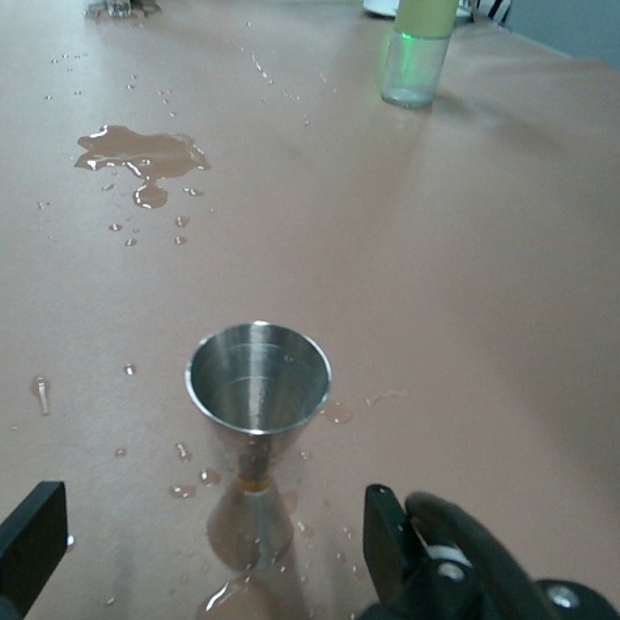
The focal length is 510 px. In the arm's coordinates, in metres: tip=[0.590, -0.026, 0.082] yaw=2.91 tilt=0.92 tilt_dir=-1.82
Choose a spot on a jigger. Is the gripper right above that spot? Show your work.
Jigger: pixel (258, 433)
Where the gripper would land: (222, 605)
Gap right in the image ~ 0.014 m
Gap up in the image ~ 0.016 m
Image right, in the arm's axes = (cos(yaw), sin(yaw)) = (cos(2.91), sin(2.91)) = (-0.973, 0.230)
Image up, in the arm's axes = (-sin(yaw), cos(yaw)) = (-0.230, -0.973)
Move = gap right * image right + gap up * image up = 0.014 * (-0.973, 0.230) + 0.016 * (-0.230, -0.973) = (-0.017, -0.012) m
Target = tip + move = (0.590, -0.026) + (-0.017, -0.012) = (0.573, -0.038) m
Length of the move = sqrt((-0.017)**2 + (-0.012)**2) = 0.021 m
Lined up (within 0.02 m)? 0.021 >= 0.02, so no
